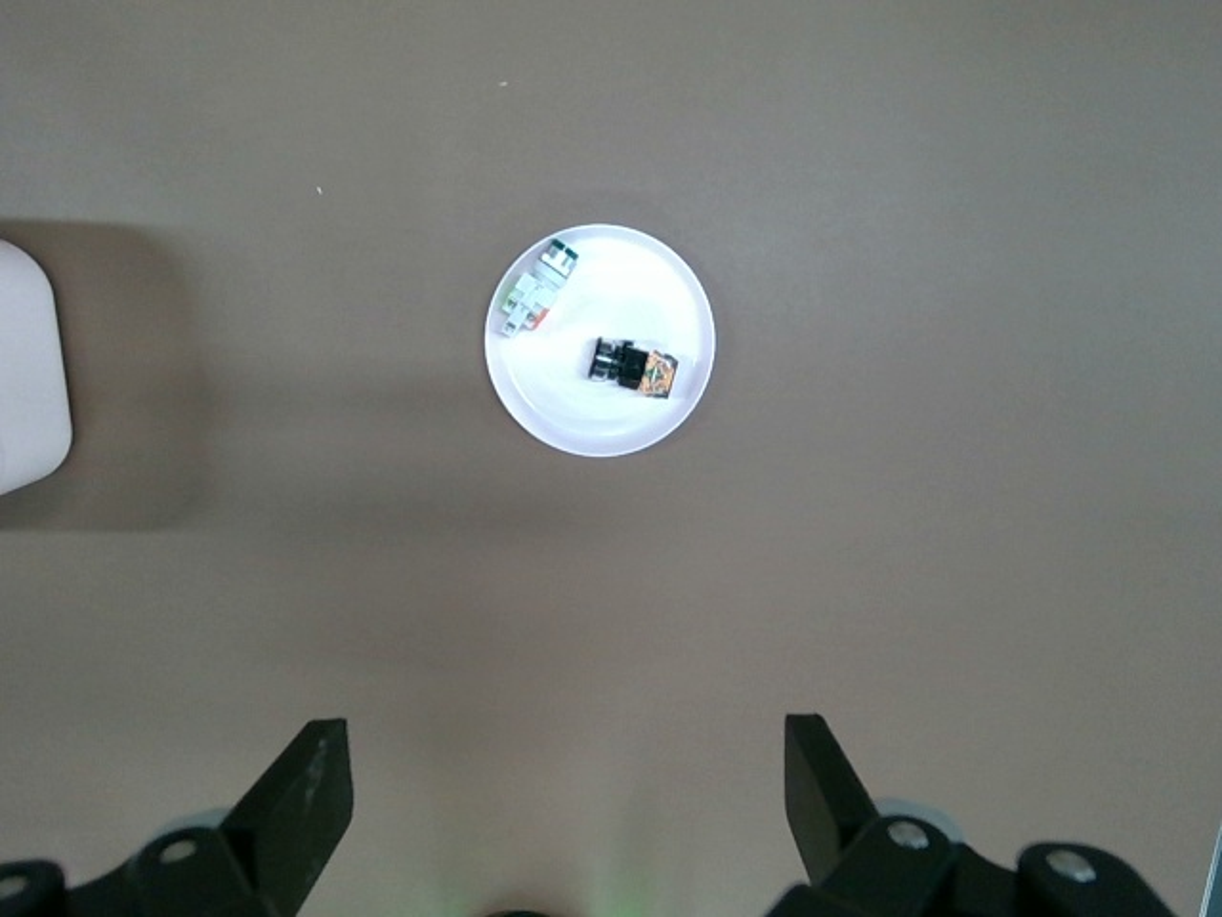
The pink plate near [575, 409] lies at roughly 62 centimeters from the camera.
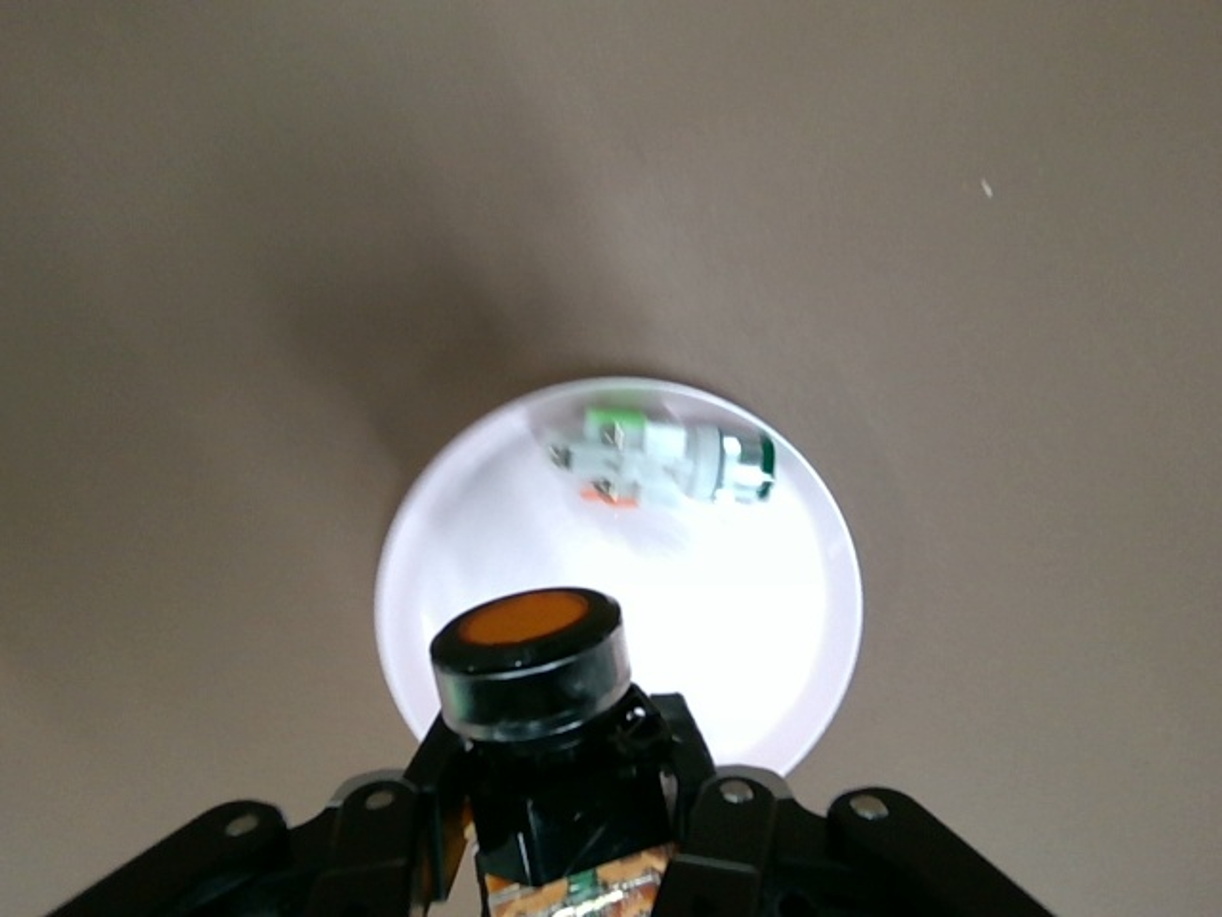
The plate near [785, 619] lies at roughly 30 centimeters from the camera.
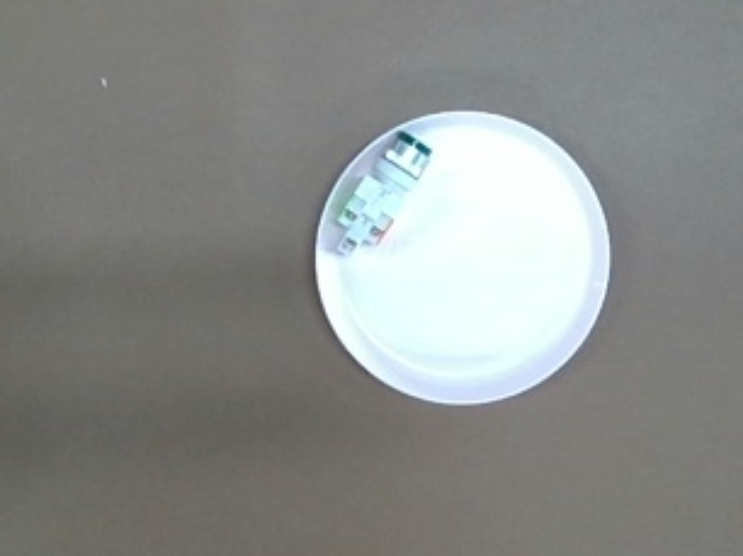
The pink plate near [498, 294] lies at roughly 61 centimeters from the camera.
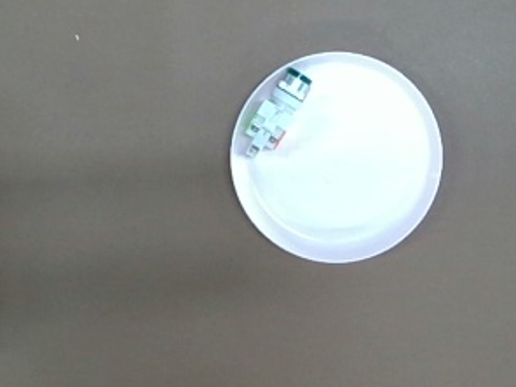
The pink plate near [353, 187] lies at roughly 60 centimeters from the camera.
